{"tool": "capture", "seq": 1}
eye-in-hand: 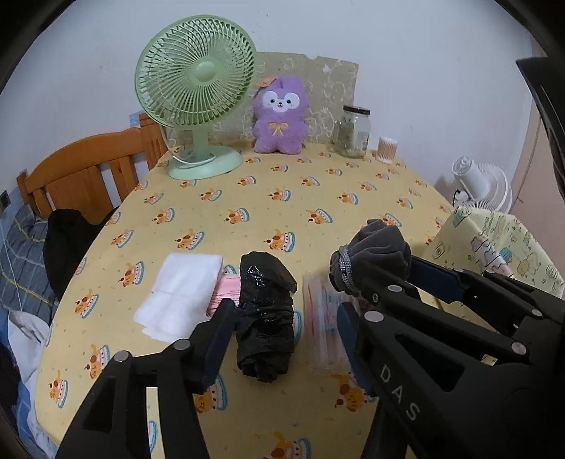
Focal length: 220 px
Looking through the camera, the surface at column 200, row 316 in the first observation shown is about 6.1 in away.
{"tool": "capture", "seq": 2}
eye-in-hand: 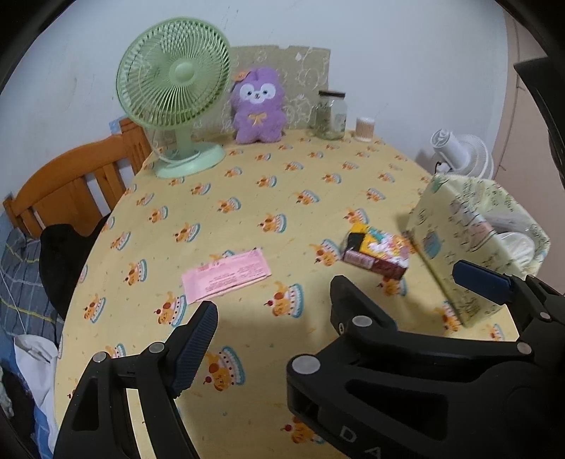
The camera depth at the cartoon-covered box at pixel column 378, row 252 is 8.4 in.
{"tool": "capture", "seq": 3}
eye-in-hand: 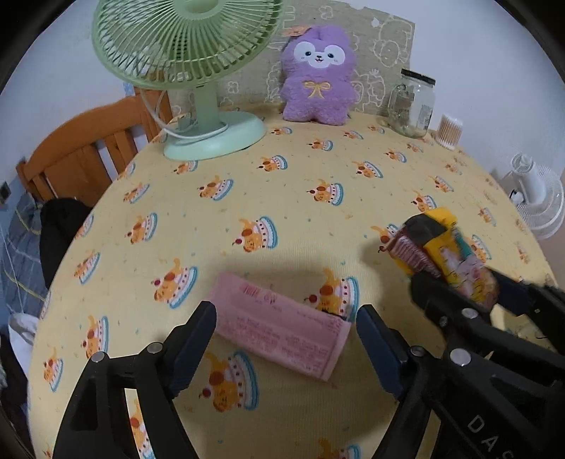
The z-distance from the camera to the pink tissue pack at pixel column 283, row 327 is 4.8 in.
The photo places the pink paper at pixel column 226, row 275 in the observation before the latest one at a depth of 8.4 in.
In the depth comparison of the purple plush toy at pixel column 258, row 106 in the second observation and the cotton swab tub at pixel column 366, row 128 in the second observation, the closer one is the purple plush toy.
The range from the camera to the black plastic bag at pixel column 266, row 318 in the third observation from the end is 5.7 in.
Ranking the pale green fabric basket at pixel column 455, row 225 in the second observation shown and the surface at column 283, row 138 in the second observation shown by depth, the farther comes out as the surface at column 283, row 138 in the second observation shown.
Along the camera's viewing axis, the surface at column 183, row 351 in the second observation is 2.8 in out.
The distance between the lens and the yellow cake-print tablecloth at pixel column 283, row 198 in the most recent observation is 8.0 in.
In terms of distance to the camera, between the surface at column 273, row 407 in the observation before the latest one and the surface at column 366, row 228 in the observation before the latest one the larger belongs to the surface at column 366, row 228 in the observation before the latest one.
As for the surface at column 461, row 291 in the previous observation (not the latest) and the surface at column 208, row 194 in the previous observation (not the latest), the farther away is the surface at column 208, row 194 in the previous observation (not the latest).
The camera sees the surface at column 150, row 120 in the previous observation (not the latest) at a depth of 10.3 in.
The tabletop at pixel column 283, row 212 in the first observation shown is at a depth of 12.3 in.
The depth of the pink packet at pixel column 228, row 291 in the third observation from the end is 7.7 in.
